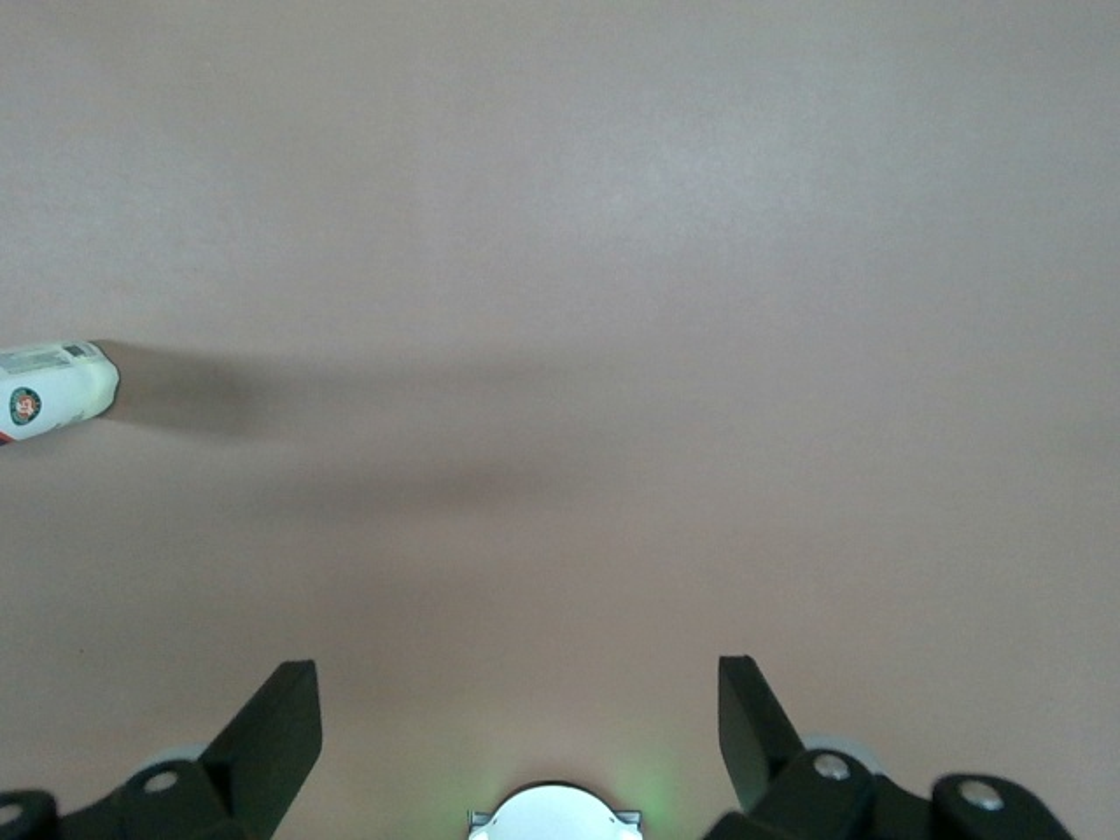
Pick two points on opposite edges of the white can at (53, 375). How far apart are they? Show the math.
Actual size ≈ 7.1 cm
Edges: (47, 343), (63, 426)
Size in pixels = √((63 - 47)² + (426 - 343)²) = 85 px
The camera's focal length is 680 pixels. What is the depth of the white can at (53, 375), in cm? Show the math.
Depth = focal length · actual size / size in pixels = 680 · 7.1 / 85 = 56.8 cm
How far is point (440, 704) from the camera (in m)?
0.700
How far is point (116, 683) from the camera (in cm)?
70.3
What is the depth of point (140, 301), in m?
0.609
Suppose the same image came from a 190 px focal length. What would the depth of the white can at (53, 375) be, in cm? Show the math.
Depth = focal length · actual size / size in pixels = 190 · 7.1 / 85 = 15.9 cm
